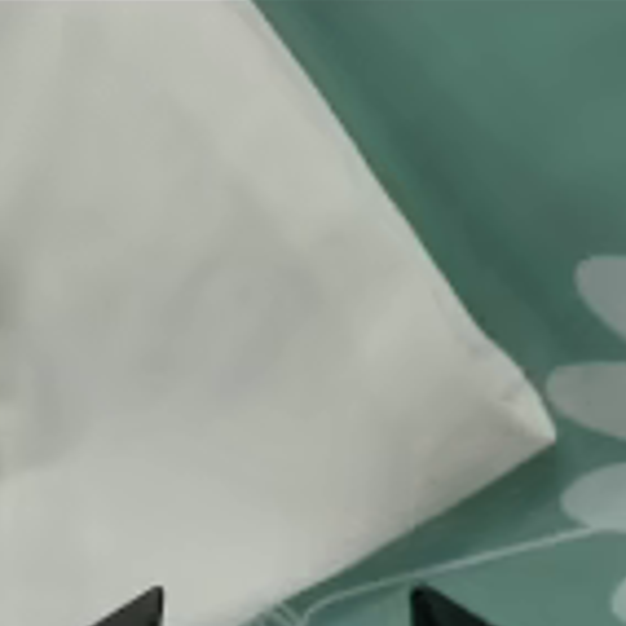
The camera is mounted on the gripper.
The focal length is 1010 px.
<question>What is the range offset of the spot at 11,293 behind the spot at 443,138? No need to be exact.</question>
<answer>about 50 mm</answer>
<question>From the camera, how far is the spot at 165,359? No need to be exact.</question>
<answer>about 224 mm</answer>
<question>distance from camera to the spot at 526,500? No need to be exact.</question>
<answer>about 196 mm</answer>
<question>Measure the spot at 412,200 to the spot at 482,517, straight line. No need to be exact.</question>
<answer>about 64 mm</answer>
